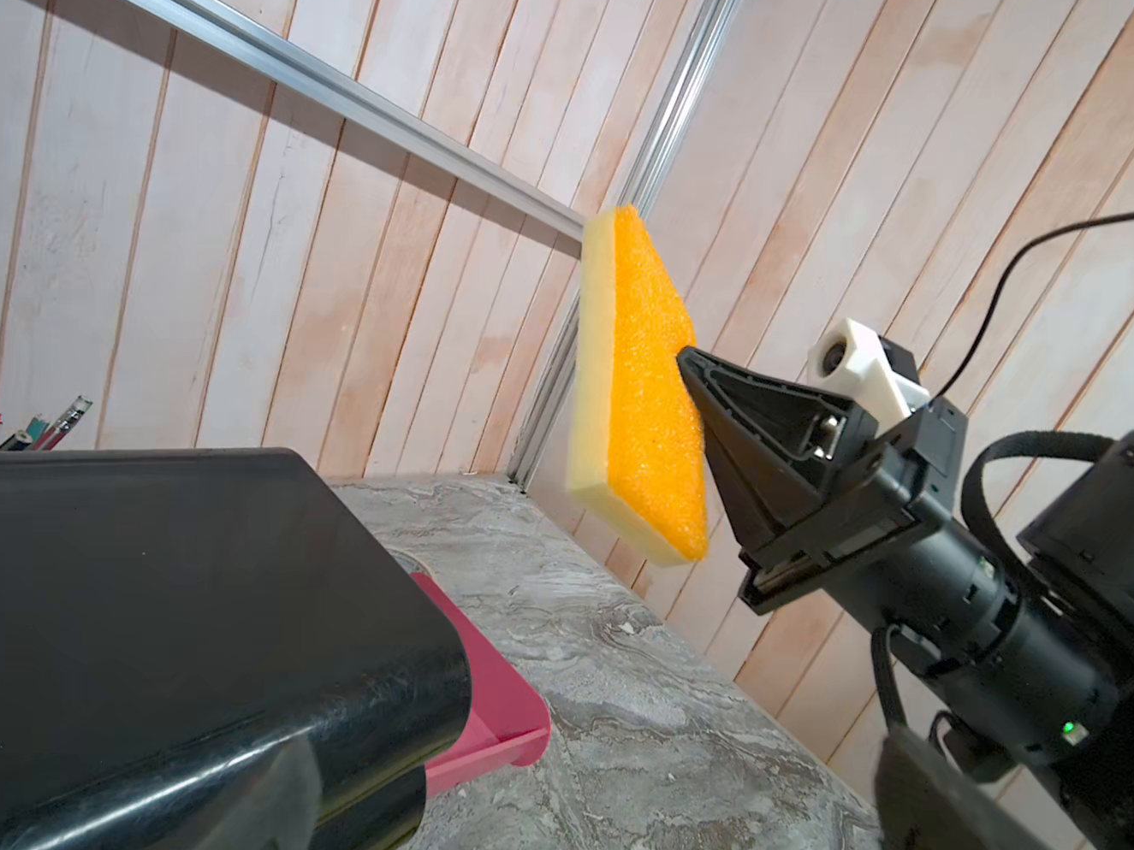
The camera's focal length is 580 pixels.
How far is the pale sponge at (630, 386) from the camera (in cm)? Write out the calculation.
Actual span ≈ 11.6 cm
Opposite edges: (621, 208), (640, 552)
Apparent span = sqrt((640 - 621)^2 + (552 - 208)^2) = 345 px
Depth = focal length * actual span / apparent span = 580 * 11.6 / 345 = 19.5 cm
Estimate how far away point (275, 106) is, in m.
0.497
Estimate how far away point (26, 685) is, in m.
0.156
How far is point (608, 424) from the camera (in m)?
0.170
